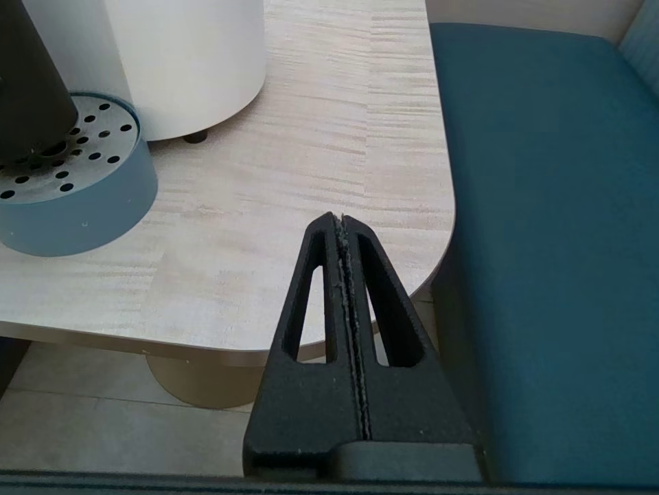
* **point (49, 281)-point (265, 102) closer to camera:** Point (49, 281).
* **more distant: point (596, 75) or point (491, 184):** Point (596, 75).
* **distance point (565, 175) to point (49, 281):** 33.8 inches.
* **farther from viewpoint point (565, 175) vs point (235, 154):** Point (565, 175).
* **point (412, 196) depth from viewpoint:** 13.7 inches.
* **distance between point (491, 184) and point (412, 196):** 21.1 inches.
